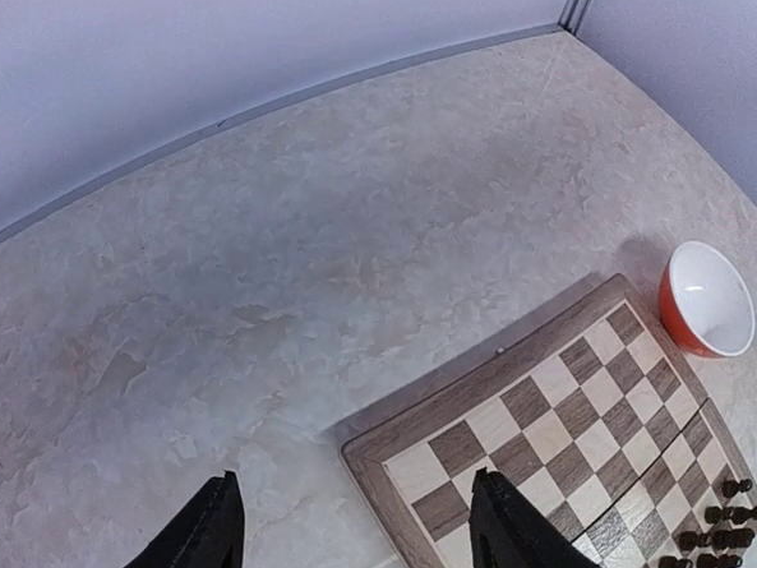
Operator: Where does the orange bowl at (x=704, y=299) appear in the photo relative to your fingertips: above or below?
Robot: above
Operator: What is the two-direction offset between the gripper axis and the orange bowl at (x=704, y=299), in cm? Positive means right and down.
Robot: (35.0, 9.0)
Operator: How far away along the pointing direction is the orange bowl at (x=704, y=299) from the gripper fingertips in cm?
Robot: 24.0
